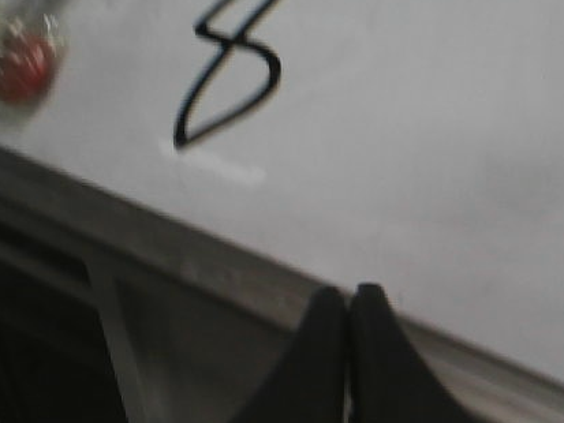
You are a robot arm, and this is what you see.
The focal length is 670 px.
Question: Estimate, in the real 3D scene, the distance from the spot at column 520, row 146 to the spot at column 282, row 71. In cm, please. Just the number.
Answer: 8.4

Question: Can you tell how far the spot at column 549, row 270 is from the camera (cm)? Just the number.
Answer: 17.9

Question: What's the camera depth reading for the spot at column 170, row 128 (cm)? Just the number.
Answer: 24.3

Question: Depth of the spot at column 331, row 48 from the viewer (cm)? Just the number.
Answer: 21.6

